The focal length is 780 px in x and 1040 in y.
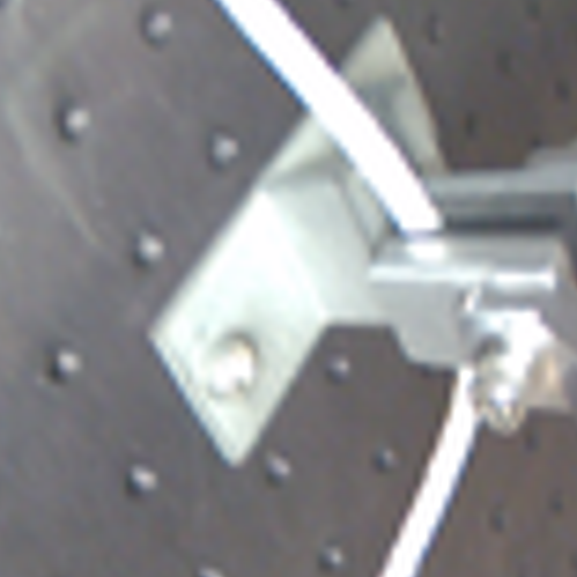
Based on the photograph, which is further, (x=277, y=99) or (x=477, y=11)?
(x=477, y=11)

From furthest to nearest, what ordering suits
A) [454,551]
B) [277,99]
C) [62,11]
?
[454,551] > [277,99] > [62,11]

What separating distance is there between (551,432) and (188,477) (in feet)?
0.459

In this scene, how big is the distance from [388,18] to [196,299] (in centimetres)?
8.1

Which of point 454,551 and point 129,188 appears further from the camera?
point 454,551

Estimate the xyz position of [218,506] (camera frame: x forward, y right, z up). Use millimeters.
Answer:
(164, -15, -35)

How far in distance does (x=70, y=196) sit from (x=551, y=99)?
0.171m

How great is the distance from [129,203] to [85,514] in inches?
1.84

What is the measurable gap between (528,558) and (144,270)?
154 mm

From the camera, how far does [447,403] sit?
213mm

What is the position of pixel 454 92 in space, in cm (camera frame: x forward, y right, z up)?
(21.5, 4.8, 4.2)

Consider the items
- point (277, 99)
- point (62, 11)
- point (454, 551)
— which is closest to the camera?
point (62, 11)

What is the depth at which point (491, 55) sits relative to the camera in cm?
22.7

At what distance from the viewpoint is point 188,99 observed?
0.524 ft

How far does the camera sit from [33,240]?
0.138 metres

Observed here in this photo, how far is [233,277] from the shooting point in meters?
0.164

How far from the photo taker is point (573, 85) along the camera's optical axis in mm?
259

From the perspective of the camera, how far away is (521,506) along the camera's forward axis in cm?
23.7

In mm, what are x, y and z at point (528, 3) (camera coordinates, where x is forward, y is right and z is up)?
(241, 80, 70)

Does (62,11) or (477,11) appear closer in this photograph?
(62,11)

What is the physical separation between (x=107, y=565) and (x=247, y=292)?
0.172 feet

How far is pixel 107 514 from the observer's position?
0.147 metres

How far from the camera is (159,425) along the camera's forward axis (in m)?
0.155
